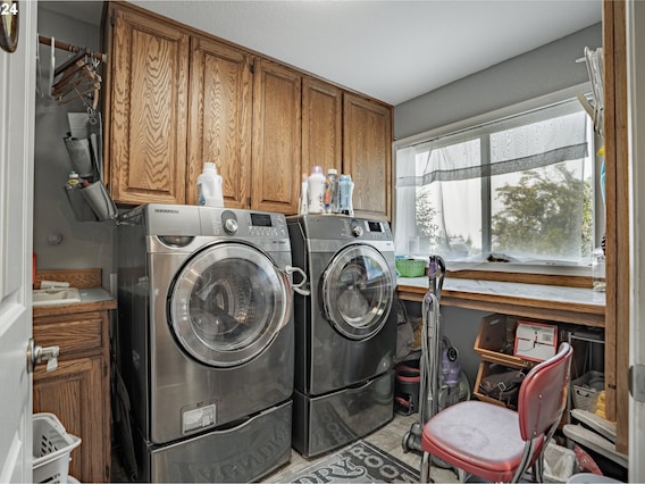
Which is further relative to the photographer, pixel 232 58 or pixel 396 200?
pixel 396 200

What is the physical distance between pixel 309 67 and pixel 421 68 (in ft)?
2.63

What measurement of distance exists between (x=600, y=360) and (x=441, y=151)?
1.77m

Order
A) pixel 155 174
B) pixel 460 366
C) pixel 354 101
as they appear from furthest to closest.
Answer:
pixel 354 101 > pixel 460 366 > pixel 155 174

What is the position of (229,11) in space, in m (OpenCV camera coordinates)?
(-0.50, -1.25, 1.89)

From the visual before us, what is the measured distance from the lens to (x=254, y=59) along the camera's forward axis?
2.29m

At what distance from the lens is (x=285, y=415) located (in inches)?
72.0

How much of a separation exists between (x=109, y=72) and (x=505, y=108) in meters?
2.42

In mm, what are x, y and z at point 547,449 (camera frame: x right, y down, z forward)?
(1062, 976, 1611)

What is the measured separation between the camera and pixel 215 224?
1.62 meters

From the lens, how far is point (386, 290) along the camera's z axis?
2228 millimetres

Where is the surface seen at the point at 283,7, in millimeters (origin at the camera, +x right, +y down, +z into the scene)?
(-206, -1245, 1845)

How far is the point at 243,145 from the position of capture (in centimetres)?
224

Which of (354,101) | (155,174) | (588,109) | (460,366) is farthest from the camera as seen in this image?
(354,101)

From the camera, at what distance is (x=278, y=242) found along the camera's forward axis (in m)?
1.82

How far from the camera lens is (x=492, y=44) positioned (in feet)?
7.10

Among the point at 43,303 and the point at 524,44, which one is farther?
the point at 524,44

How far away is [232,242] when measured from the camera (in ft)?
5.39

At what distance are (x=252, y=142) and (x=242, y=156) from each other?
0.12 meters

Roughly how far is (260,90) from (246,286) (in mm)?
1372

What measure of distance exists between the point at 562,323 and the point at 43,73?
3.18 m

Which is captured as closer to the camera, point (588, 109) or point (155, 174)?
point (588, 109)

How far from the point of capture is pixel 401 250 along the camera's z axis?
3095 millimetres
